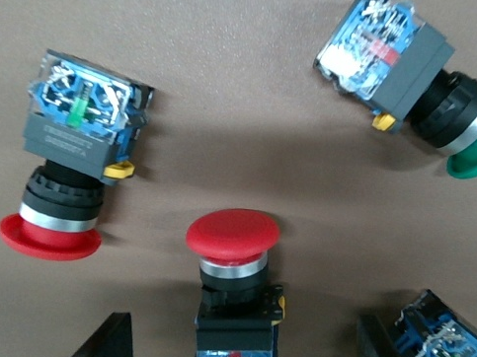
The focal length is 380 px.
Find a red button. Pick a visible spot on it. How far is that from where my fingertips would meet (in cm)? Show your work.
Where the fingertips would meet: pixel (245, 322), depth ≈ 16.4 cm
Red button: pixel (237, 235), depth ≈ 15.5 cm
Forward = object depth - fingertip depth = 15.5 - 16.4 = -0.9 cm
Right of the fingertips ≈ -0.3 cm
Down from the fingertips ≈ -3.9 cm
Straight-line distance = sqrt(forward^2 + right^2 + down^2) = sqrt((-0.9)^2 + (-0.3)^2 + (-3.9)^2) = 4.0 cm
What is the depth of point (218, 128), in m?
0.170
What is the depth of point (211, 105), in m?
0.167
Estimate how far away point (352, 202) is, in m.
0.177
